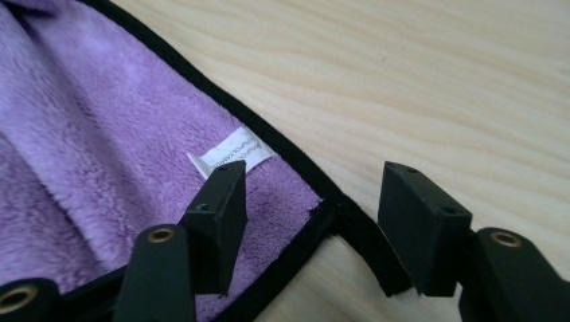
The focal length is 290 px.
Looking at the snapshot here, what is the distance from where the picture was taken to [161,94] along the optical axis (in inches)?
5.77

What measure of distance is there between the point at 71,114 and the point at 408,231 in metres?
0.150

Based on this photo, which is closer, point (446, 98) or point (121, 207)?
point (121, 207)

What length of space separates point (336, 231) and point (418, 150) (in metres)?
0.062

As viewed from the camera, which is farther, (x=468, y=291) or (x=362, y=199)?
(x=362, y=199)

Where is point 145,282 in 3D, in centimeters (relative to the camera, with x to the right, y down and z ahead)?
(-2.4, 2.1, 5.1)

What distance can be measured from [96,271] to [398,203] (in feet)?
0.317

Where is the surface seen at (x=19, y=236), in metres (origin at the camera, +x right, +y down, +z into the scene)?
(-0.088, 0.025, 0.097)

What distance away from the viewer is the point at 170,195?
0.110 metres

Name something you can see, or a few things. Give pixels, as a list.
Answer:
- white label [230,154]

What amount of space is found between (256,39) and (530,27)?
0.523 feet

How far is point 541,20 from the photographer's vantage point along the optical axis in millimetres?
171

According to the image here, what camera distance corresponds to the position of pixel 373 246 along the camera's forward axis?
90 millimetres

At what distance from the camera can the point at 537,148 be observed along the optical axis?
129mm

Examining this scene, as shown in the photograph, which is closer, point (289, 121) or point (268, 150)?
point (268, 150)

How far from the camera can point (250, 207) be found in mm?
101

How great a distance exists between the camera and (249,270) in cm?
9.2

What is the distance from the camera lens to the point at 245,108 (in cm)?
13.4
